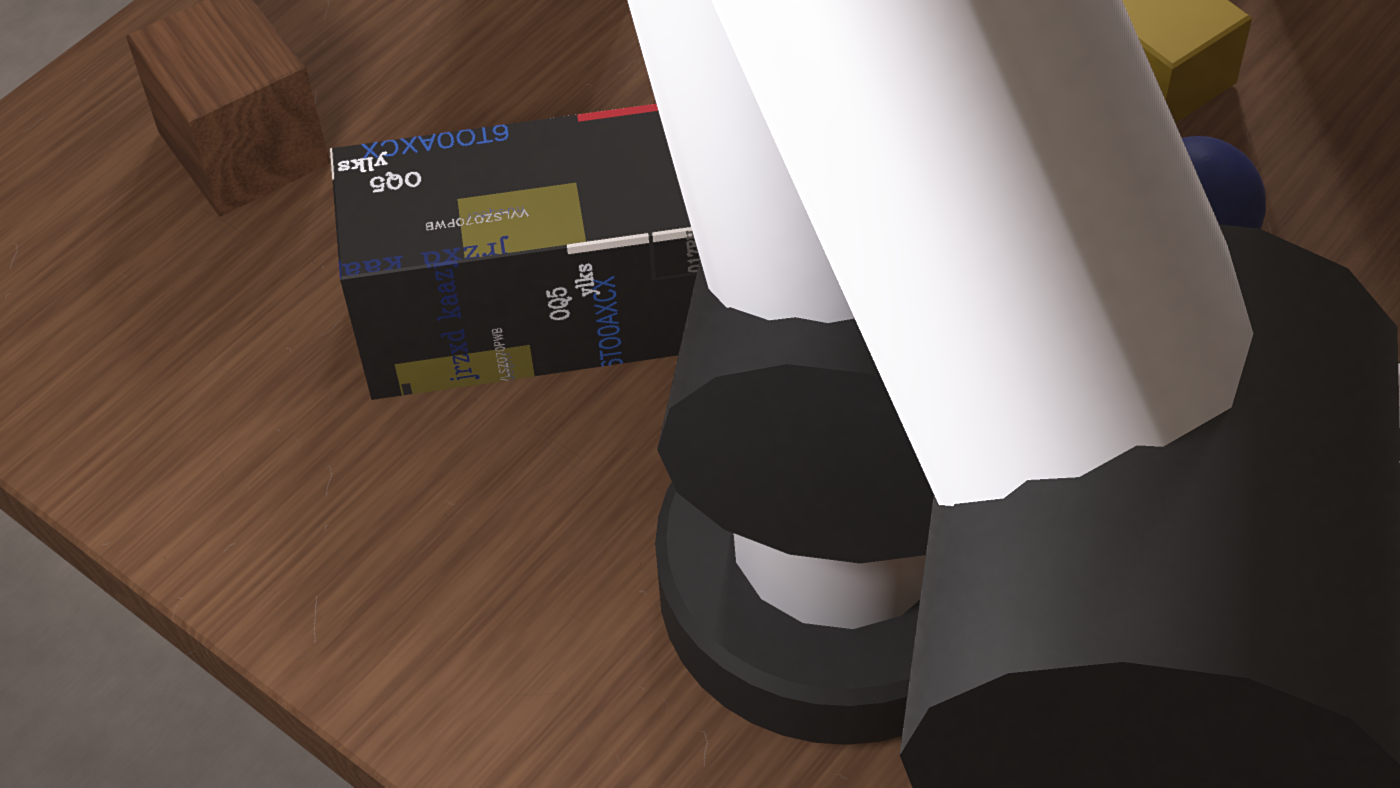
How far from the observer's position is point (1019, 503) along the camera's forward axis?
0.406 meters

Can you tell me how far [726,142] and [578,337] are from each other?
278 millimetres

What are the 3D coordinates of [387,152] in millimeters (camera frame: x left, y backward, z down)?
(114, -778, -88)

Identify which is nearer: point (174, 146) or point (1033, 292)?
point (1033, 292)

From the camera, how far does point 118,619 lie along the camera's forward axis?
161.8 cm

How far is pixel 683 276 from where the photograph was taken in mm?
772

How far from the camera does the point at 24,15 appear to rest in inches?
79.38

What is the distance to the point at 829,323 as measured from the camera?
0.569 metres

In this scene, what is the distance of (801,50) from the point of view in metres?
0.402

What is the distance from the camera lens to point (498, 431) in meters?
0.792

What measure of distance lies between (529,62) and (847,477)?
367 mm

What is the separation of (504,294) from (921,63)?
0.389 meters

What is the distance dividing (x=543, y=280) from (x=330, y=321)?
109 millimetres

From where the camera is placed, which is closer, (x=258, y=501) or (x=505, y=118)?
(x=258, y=501)

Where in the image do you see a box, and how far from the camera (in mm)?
(513, 250), 748 mm

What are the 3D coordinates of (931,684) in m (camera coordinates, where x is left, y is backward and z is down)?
(-0.044, -0.401, 0.055)

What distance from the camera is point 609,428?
31.14 inches

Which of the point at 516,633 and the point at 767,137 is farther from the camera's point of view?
the point at 516,633
